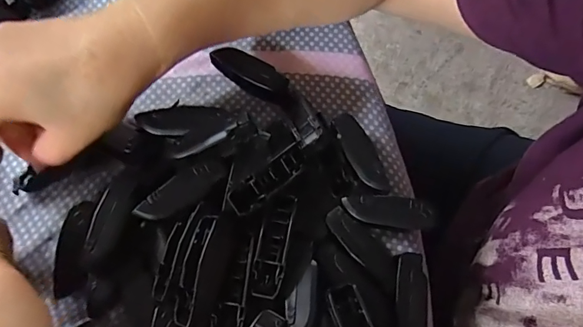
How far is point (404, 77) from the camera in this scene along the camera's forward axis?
46.93 inches

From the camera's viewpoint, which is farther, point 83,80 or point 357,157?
point 357,157

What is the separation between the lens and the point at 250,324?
223 millimetres

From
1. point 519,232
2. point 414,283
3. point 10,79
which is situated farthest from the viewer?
point 519,232

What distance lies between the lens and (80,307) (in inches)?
10.21

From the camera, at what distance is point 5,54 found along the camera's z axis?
214 millimetres

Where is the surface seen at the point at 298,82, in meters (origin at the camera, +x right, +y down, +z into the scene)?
(0.005, -0.055, 0.300)

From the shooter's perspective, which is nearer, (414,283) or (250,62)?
(414,283)

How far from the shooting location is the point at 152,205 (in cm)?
24.1

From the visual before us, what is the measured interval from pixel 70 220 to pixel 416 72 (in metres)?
1.07

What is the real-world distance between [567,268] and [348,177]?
0.13m

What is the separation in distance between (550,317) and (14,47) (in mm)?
329

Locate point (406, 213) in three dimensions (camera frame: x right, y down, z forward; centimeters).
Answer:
(6.7, 2.9, 25.8)

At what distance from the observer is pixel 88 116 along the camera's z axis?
223mm

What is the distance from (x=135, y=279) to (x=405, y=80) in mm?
1063

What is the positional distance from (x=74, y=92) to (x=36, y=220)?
0.346 ft

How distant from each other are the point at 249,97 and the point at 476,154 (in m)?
0.35

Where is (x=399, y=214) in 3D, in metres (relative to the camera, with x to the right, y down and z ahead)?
(0.063, 0.030, 0.258)

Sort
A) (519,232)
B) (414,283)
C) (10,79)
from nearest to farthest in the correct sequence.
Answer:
(10,79) → (414,283) → (519,232)

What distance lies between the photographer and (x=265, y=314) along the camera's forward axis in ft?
0.74

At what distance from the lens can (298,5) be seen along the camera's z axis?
27.4cm

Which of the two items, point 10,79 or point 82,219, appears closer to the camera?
point 10,79

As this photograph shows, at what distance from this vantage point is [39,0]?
321 millimetres
